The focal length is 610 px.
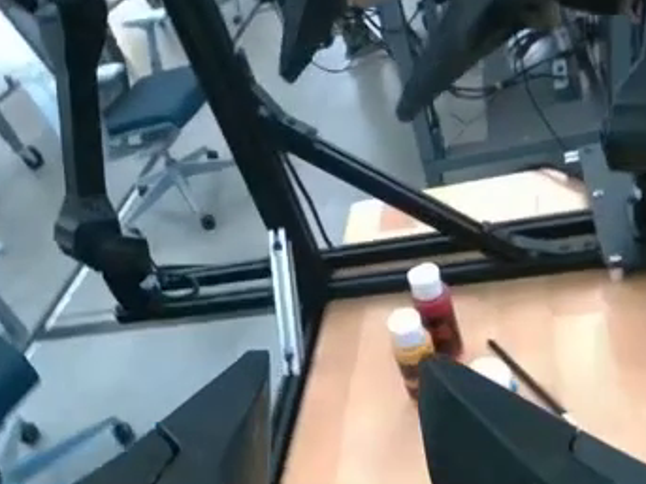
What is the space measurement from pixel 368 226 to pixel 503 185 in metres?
0.173

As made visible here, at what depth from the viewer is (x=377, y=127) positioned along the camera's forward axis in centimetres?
274.2

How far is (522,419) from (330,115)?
2.992 m

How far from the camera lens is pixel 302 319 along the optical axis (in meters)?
0.683

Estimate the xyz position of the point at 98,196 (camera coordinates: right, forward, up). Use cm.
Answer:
(-25.9, 69.7, 5.2)

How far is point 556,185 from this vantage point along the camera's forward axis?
28.66 inches

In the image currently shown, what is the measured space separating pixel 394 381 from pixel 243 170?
25.2 centimetres

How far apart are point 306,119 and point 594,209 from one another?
2537mm

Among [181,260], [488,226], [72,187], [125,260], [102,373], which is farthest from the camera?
[181,260]

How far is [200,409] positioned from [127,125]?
2.588 metres

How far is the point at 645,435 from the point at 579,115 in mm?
1662

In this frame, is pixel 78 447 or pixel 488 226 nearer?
pixel 488 226

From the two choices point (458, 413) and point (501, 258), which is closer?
point (458, 413)

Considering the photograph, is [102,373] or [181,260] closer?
[102,373]

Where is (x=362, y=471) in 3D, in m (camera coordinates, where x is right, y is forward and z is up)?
(0.033, 0.513, -0.196)

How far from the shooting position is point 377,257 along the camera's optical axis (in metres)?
0.712

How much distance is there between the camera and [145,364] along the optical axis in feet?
6.779

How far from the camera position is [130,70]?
3.078m

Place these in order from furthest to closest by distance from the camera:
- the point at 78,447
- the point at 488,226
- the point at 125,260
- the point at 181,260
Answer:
the point at 181,260 → the point at 78,447 → the point at 125,260 → the point at 488,226

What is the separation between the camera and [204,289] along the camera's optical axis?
2.553ft

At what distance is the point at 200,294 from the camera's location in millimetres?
767

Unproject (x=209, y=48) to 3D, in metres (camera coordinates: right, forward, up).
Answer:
(-0.099, 0.535, 0.168)

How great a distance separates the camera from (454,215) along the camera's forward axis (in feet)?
2.003
